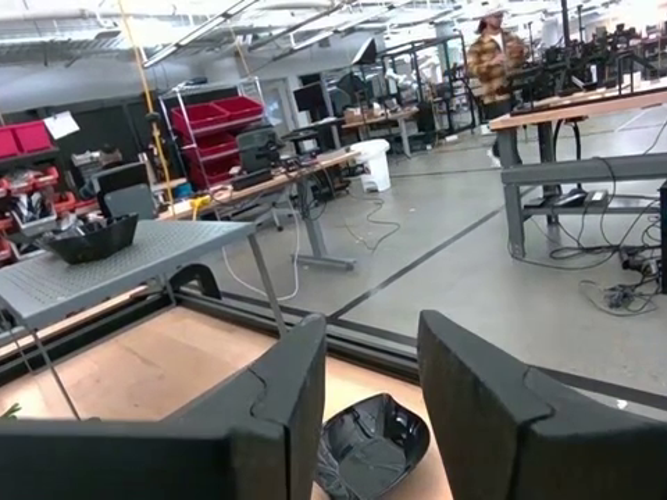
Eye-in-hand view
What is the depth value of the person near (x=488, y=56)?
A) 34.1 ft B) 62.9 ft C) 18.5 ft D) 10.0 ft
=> D) 10.0 ft
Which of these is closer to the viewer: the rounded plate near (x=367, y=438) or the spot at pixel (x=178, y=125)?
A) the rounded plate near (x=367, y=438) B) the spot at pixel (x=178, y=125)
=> A) the rounded plate near (x=367, y=438)
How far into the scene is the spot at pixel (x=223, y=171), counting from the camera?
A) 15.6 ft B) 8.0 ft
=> A) 15.6 ft
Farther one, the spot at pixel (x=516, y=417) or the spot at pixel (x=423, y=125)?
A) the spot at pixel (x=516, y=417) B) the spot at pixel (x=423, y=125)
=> B) the spot at pixel (x=423, y=125)
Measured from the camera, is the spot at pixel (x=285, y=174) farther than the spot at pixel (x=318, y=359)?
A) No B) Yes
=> B) Yes
